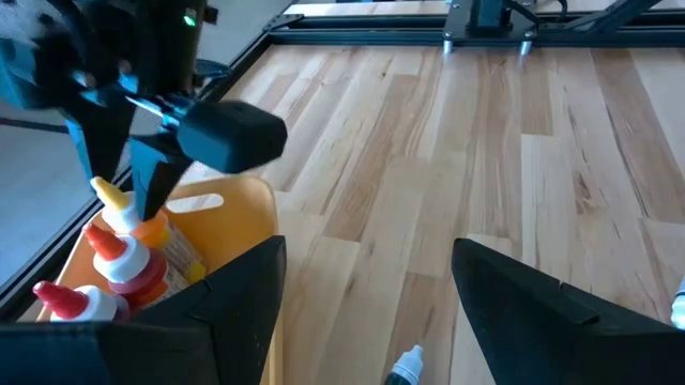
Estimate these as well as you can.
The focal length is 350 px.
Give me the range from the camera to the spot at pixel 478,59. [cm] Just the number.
49.9
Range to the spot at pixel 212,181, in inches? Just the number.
10.8
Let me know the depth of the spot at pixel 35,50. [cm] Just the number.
14.5
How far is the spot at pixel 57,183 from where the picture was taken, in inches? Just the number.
76.5
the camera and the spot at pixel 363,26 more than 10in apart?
yes
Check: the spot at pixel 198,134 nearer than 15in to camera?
yes
